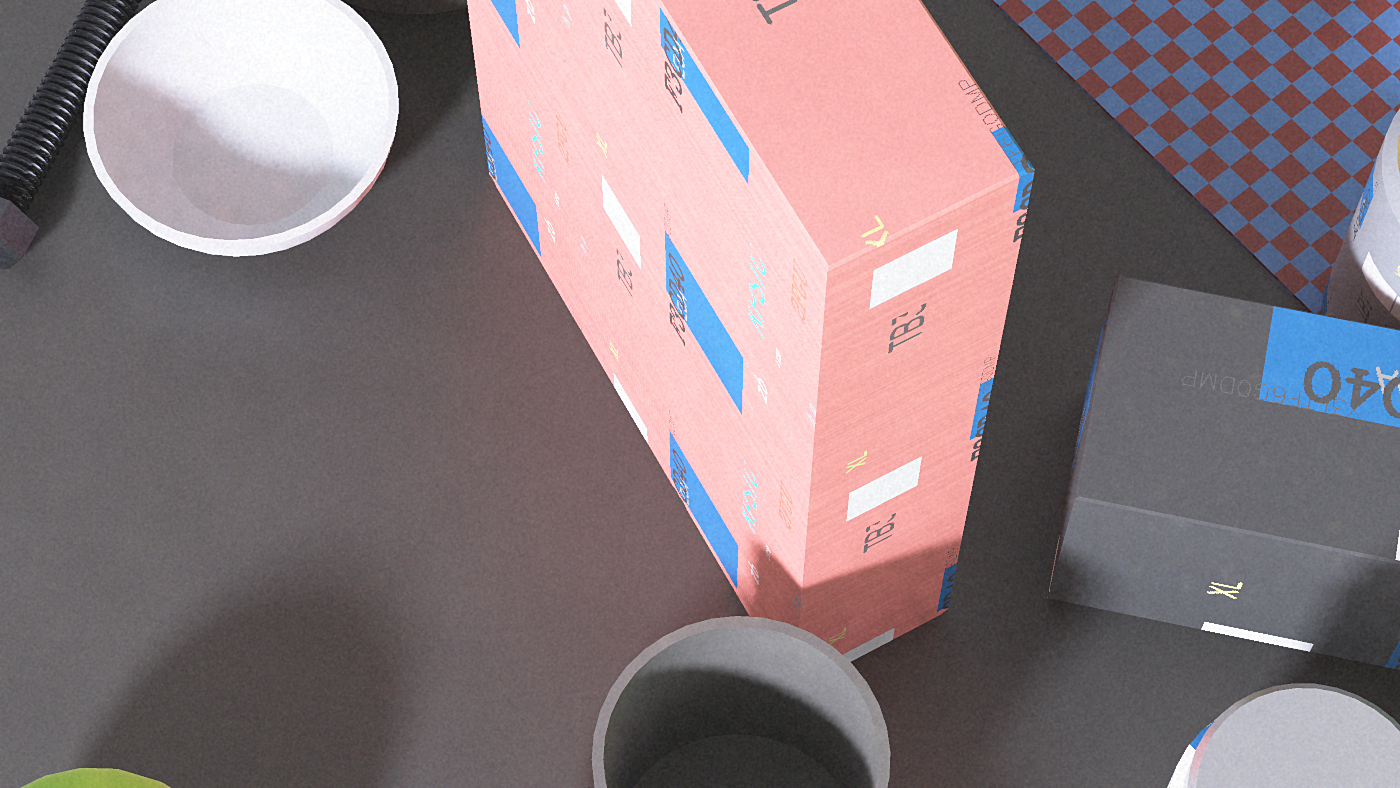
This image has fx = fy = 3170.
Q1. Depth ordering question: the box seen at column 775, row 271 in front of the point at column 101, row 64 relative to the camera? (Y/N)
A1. Y

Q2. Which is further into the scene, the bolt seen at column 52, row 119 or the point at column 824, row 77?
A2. the bolt seen at column 52, row 119

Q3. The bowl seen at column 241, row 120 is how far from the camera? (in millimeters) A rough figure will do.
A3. around 1006 millimeters

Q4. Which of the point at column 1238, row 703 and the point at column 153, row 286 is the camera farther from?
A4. the point at column 153, row 286

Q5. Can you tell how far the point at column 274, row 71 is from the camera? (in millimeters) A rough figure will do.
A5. around 1011 millimeters

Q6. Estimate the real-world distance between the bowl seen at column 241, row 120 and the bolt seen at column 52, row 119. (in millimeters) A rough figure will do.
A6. around 59 millimeters

